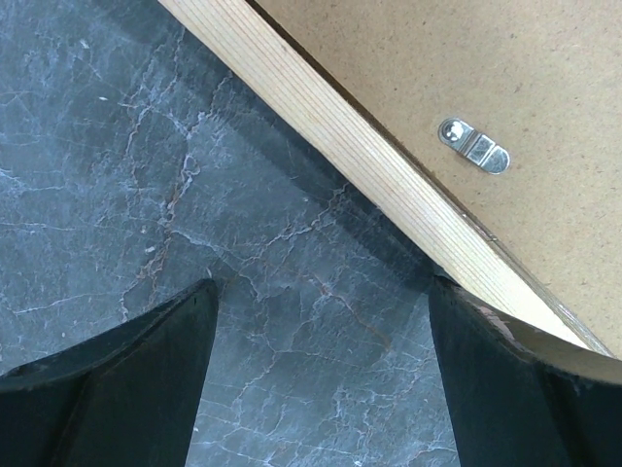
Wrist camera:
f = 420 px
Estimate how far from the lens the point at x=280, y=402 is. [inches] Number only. 6.7
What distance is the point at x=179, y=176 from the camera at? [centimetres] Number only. 14.0
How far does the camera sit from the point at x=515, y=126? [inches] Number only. 4.6
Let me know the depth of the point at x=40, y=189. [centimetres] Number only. 14.3
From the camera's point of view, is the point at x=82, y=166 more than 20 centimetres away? nope
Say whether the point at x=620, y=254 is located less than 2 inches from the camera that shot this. nope
